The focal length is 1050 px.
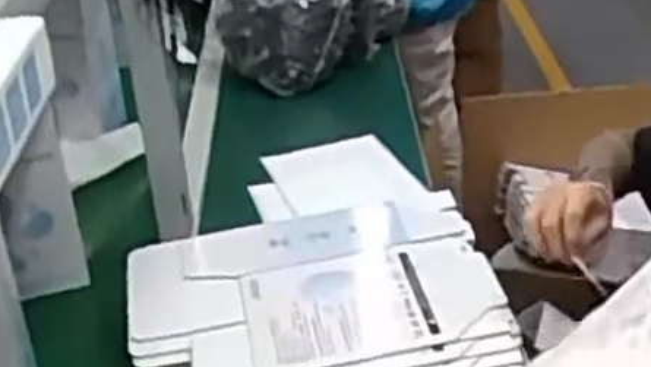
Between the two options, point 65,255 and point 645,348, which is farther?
point 65,255

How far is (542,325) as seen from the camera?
3.309 ft

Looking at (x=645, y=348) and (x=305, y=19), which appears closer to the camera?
(x=645, y=348)

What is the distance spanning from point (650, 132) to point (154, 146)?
1.905 ft

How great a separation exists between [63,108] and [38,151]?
1.317ft

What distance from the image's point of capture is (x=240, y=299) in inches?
40.89

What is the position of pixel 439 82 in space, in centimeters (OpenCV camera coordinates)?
(24.9, -22.1, 228.5)

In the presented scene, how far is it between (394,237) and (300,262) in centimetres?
10.2

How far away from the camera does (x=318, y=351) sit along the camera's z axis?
96.0 cm

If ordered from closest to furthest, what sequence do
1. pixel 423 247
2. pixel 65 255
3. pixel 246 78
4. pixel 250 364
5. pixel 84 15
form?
1. pixel 250 364
2. pixel 423 247
3. pixel 65 255
4. pixel 84 15
5. pixel 246 78

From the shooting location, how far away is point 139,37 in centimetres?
119.2

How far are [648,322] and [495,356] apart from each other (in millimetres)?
649

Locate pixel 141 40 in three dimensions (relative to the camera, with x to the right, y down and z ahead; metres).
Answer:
(-0.208, -0.162, 1.197)

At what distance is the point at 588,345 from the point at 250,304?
733mm

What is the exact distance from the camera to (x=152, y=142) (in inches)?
50.54

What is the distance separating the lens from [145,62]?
120.3 centimetres

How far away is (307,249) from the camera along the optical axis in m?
1.100

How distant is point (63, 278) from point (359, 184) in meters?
0.398

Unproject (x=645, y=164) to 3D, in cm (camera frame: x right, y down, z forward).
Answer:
(35.1, -2.1, 113.6)

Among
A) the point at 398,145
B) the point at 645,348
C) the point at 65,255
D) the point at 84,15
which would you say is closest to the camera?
the point at 645,348

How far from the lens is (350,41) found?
1.710 metres

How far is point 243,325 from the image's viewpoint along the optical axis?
0.999 meters

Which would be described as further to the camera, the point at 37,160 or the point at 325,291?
the point at 37,160
